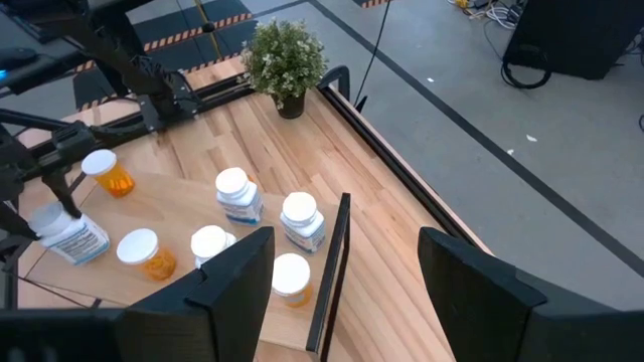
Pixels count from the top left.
<question>From the camera's view, which way, left or right, would the gripper need to slide to meet the bottle at [72, 236]?
A. left
B. right</question>
<answer>A.</answer>
<question>If the two vertical halves of the frame changed places, would the white cap at [137, 247] be found to the left of the centre line?
A. yes
B. no</question>
<answer>B.</answer>
<question>For a narrow frame that holds only half the photo, left or right, which half should go in so the bottle at [72, 236] is included?
A. right
B. left</question>
<answer>B.</answer>
